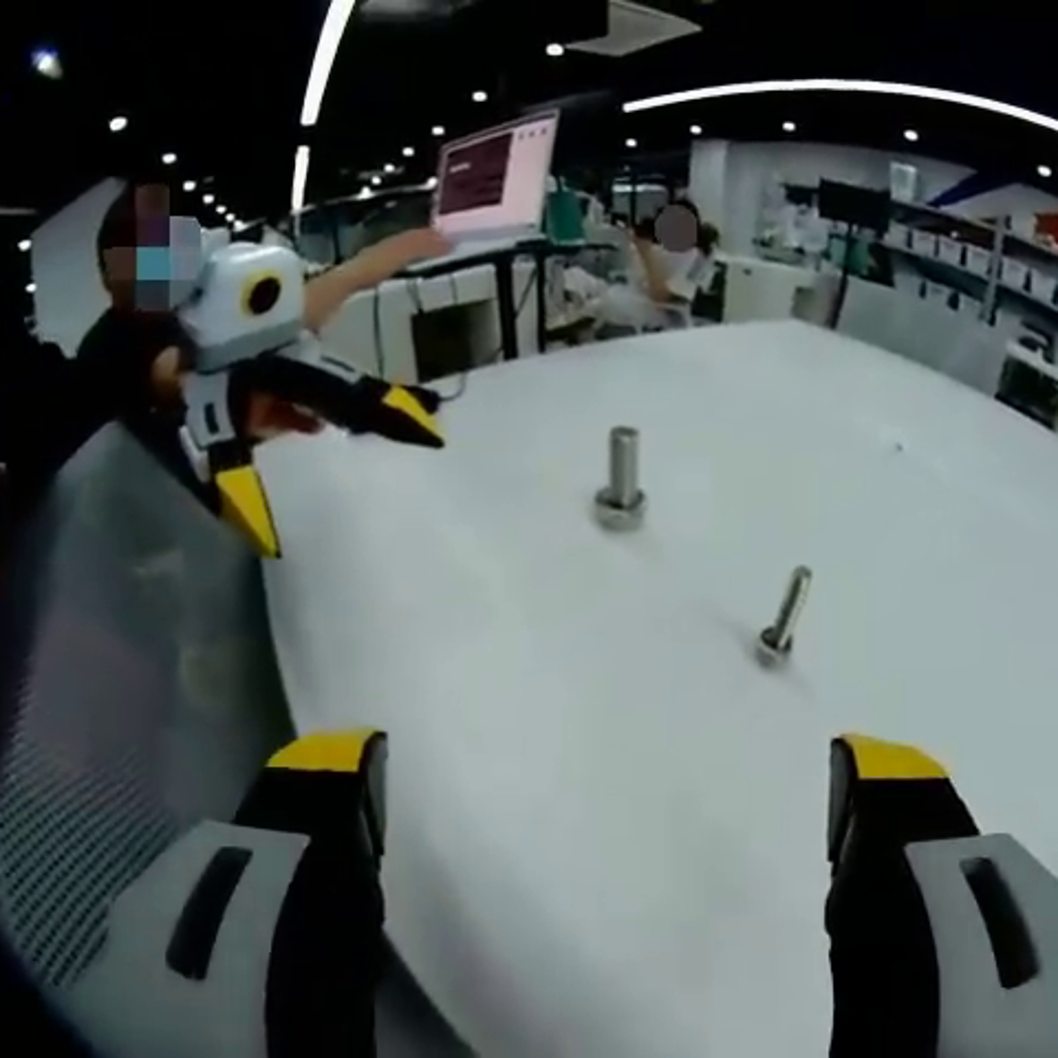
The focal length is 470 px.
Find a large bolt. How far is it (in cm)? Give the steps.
Pixel: (622, 501)
Opposite edges: (621, 428), (621, 530)
Apparent size = 530 - 428 = 102 px
Physical size ≈ 6.8 cm
Depth = focal length · physical size / apparent size = 470 · 6.8 / 102 = 31.3 cm
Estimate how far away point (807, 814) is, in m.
0.16
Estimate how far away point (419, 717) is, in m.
0.20
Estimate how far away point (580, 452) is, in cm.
40.6
